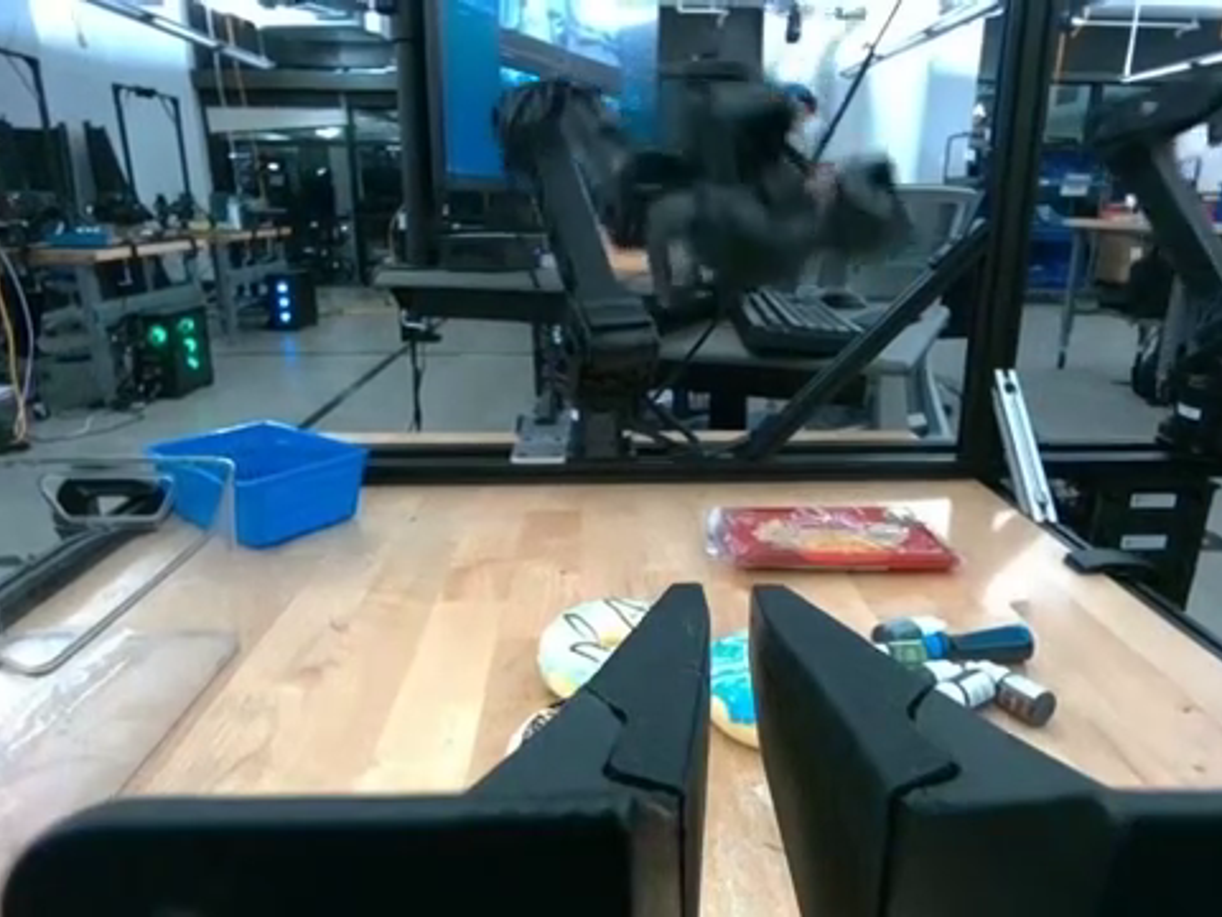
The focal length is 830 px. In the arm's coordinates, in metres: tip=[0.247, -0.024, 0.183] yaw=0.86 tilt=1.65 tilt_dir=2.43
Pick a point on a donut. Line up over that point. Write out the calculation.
Donut: pixel (586, 632)
Where the gripper would land: below the image
Gap right in the image ≈ -0.045 m
Gap up in the image ≈ 0.316 m
Image right, in the arm's axes = (cos(yaw), sin(yaw)) = (cos(0.86), sin(0.86)) = (0.652, 0.758)
Image up, in the arm's axes = (-sin(yaw), cos(yaw)) = (-0.758, 0.652)
Move = gap right * image right + gap up * image up = -0.045 * (0.652, 0.758) + 0.316 * (-0.758, 0.652) = (-0.269, 0.172) m
Target = tip + move = (0.247, -0.024) + (-0.269, 0.172) = (-0.022, 0.148) m
Length of the move = sqrt((-0.269)^2 + 0.172^2) = 0.319 m
Lined up already (within 0.02 m)? 0.319 >= 0.02, so no
